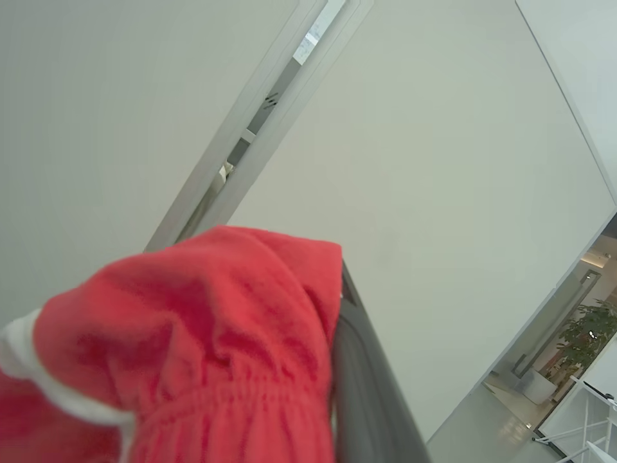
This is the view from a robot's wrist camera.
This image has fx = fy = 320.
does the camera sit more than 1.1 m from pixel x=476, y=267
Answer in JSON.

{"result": false}

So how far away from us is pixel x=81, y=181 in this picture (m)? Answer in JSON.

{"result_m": 0.445}

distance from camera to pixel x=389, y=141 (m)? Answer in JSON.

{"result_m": 0.571}

